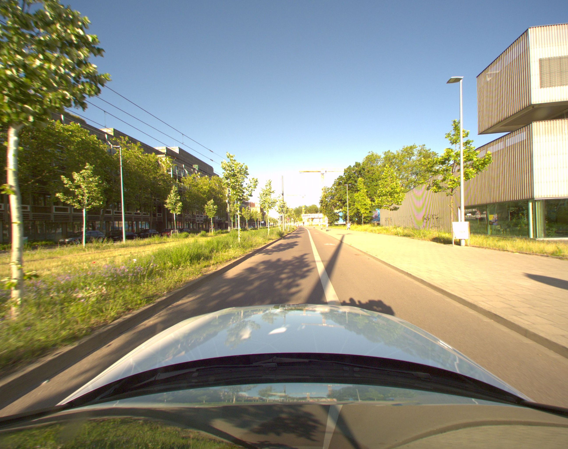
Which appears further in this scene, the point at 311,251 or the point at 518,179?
the point at 518,179

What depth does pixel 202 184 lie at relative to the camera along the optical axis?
55.5m

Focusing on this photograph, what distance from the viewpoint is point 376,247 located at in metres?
12.1

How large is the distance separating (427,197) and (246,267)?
92.6 feet

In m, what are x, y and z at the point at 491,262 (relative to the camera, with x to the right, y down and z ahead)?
(6.51, 1.24, 6.80)

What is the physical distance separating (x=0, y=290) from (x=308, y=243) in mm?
14641

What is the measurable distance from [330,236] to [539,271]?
20.9 meters

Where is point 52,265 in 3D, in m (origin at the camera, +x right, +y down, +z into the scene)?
(-8.50, 1.52, 7.66)

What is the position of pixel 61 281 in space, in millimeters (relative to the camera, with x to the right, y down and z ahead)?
(-4699, 1198, 4404)

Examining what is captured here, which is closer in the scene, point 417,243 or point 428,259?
point 428,259

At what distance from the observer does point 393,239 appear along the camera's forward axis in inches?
636

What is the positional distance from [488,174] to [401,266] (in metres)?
17.0

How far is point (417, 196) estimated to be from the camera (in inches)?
1196

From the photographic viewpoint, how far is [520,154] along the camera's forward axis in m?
14.5

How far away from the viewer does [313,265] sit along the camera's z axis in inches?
311

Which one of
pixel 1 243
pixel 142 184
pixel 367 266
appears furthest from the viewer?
pixel 142 184

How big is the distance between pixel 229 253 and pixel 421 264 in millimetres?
7721

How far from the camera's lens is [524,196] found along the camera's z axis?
14.3m

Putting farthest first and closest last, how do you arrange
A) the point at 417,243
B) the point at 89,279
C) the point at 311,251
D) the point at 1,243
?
1. the point at 1,243
2. the point at 417,243
3. the point at 311,251
4. the point at 89,279

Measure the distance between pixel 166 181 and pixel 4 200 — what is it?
2084cm

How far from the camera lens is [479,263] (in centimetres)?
678

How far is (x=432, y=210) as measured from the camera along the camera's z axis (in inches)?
1041

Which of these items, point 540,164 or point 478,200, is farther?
point 478,200
